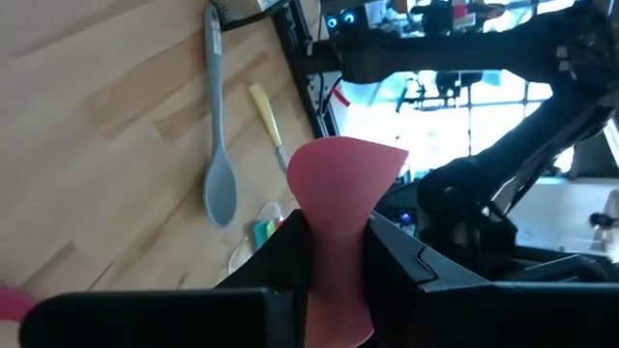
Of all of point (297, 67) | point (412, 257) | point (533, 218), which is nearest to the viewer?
point (412, 257)

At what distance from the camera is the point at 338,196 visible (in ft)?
0.29

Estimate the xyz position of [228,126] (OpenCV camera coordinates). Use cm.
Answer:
(-10.6, -6.2, 42.6)

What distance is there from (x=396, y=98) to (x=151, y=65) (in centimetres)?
418.2

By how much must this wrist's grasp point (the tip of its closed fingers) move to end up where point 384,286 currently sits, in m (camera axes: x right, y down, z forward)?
(0.008, 0.009, -0.032)

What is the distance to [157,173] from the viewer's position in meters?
0.33

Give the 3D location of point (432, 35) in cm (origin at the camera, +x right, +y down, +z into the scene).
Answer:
(17.5, -19.2, 43.9)

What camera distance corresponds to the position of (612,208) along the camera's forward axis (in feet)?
12.75

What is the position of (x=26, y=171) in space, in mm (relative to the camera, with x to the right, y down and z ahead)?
(-214, -1, 238)

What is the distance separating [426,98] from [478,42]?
13.777 ft

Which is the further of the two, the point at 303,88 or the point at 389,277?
the point at 303,88

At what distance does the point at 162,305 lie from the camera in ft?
0.11

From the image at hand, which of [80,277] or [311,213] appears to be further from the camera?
[80,277]

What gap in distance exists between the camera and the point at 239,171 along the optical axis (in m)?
0.45

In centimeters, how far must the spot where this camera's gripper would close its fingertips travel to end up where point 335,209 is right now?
2.2

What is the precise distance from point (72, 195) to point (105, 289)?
9.3 centimetres

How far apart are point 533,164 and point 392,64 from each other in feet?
0.82

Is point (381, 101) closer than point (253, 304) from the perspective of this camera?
No

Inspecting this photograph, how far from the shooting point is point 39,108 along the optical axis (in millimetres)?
243

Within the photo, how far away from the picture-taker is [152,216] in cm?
33.1

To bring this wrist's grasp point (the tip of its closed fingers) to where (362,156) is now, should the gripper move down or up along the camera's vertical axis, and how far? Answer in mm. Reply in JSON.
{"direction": "up", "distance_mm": 23}

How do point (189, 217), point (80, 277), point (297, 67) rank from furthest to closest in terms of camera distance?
point (297, 67)
point (189, 217)
point (80, 277)

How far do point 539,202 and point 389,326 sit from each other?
17.236 ft

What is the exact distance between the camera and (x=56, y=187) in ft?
0.83

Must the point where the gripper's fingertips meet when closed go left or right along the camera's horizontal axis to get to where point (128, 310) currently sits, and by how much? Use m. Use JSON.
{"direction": "left", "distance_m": 0.030}

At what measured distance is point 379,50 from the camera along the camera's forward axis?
1.530 ft

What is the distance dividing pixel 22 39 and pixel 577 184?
215.79 inches
